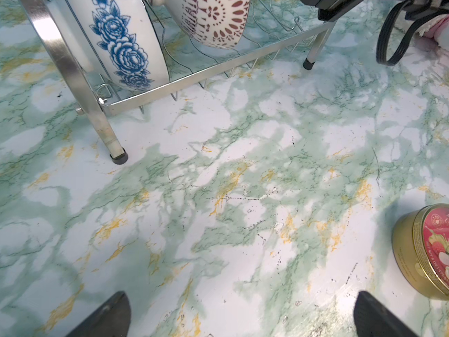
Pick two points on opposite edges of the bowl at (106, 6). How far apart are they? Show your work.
Actual span: about 4.8 cm
Edges: (86, 41), (148, 16)
Apparent span = sqrt((148 - 86)^2 + (41 - 16)^2) = 67 px
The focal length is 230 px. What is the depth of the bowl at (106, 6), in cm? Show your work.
Depth = focal length * actual span / apparent span = 230 * 4.8 / 67 = 16.5 cm
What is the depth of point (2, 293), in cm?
19.1
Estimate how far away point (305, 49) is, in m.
0.399
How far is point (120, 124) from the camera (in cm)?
27.2
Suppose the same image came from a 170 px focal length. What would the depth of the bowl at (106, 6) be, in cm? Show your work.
Depth = focal length * actual span / apparent span = 170 * 4.8 / 67 = 12.2 cm
